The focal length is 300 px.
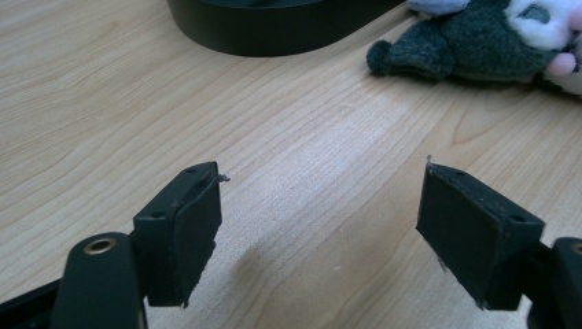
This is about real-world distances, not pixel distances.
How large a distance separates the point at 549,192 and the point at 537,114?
0.153ft

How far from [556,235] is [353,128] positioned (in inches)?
3.61

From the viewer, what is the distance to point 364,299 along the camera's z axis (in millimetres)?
106

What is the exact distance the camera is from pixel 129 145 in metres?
0.149

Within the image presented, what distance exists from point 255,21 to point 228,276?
5.21 inches

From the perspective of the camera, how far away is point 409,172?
135 millimetres

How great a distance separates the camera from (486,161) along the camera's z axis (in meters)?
0.136

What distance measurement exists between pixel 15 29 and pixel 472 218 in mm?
293

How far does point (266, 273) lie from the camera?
0.370ft

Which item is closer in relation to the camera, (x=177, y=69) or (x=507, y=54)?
(x=507, y=54)

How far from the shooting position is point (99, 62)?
0.609 feet

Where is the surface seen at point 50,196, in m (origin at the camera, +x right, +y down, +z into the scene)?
(-0.109, 0.014, 0.134)

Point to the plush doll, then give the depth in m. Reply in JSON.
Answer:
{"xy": [482, 47], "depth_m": 0.137}

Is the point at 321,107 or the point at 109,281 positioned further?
the point at 321,107

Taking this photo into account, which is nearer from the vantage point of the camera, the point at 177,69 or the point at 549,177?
the point at 549,177

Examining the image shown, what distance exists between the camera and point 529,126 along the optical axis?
0.146 metres

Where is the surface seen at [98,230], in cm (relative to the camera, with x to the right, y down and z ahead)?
(-8.1, 2.8, 12.4)

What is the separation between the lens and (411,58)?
15.3 centimetres
